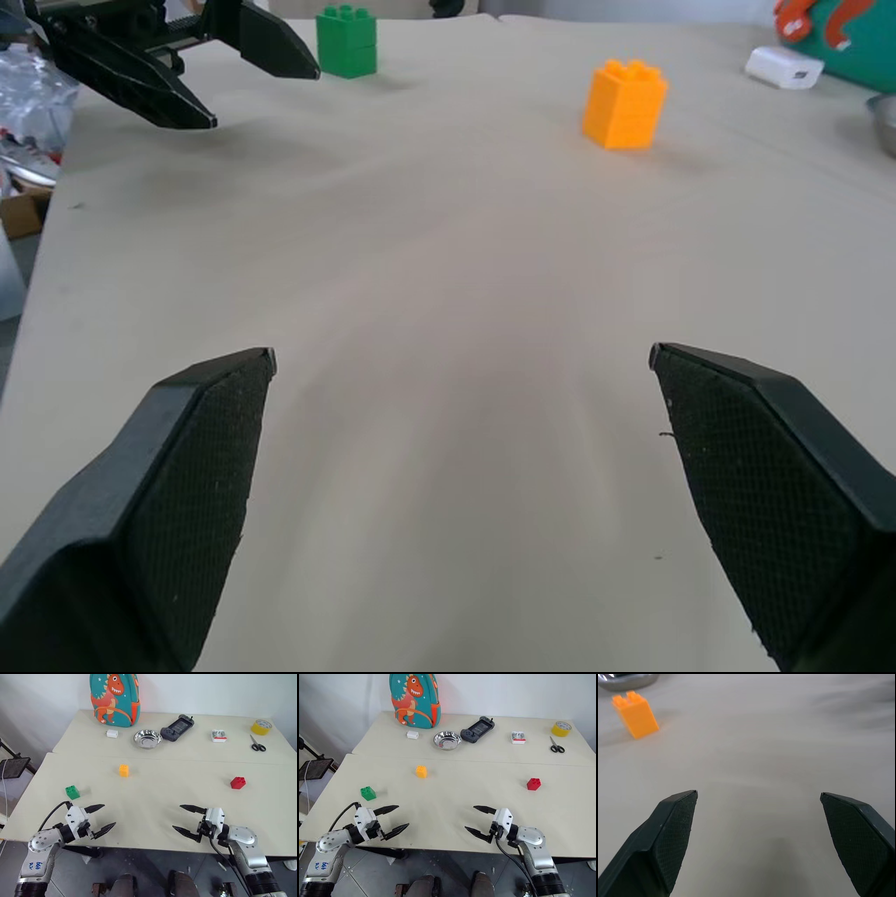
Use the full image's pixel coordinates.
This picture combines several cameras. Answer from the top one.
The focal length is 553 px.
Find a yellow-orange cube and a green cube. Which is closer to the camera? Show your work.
Yellow-orange cube: pixel (626, 102), depth ~ 31.3 cm
Green cube: pixel (346, 40), depth ~ 39.2 cm
Compare the depths: 31.3 < 39.2
Closer: yellow-orange cube
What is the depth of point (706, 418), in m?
0.08
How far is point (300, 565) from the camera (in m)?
0.11
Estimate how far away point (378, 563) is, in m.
0.12
